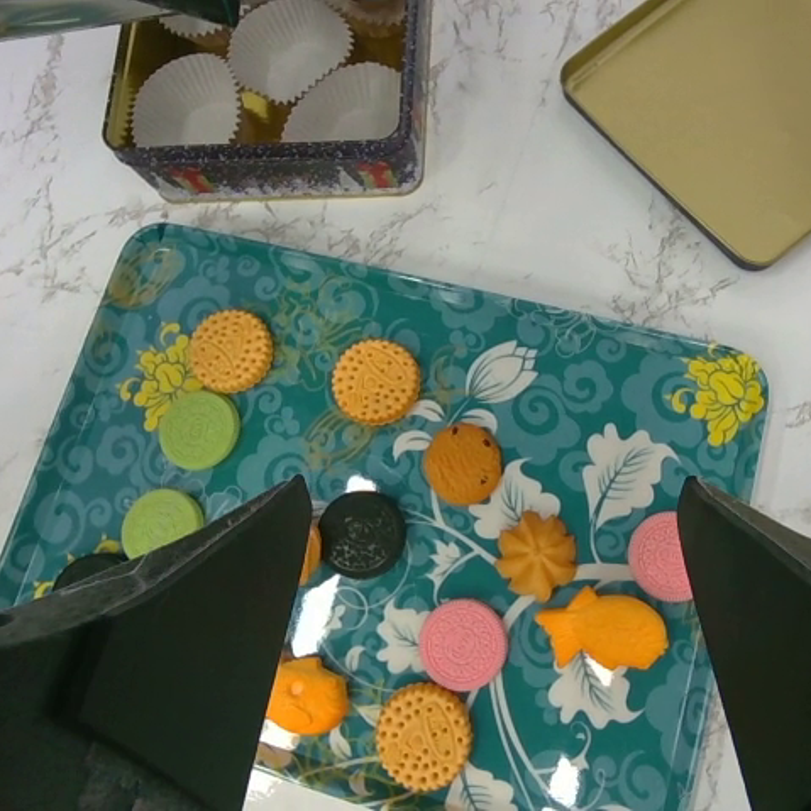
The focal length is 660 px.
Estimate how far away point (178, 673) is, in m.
0.090
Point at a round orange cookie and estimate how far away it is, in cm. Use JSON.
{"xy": [461, 464], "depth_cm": 34.8}
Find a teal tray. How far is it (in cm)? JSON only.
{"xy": [605, 412], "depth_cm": 35.7}
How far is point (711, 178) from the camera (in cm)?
38.2
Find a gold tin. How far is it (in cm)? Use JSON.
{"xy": [762, 109], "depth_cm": 38.9}
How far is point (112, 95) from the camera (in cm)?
36.7
